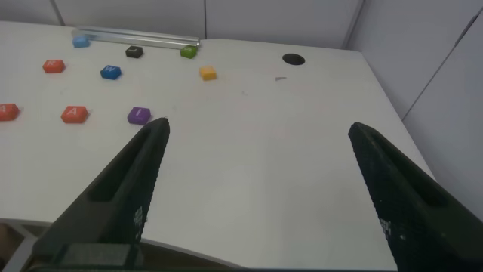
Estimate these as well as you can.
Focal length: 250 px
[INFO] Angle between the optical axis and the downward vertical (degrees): 45°
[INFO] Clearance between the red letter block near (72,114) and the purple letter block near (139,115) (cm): 7.5 cm
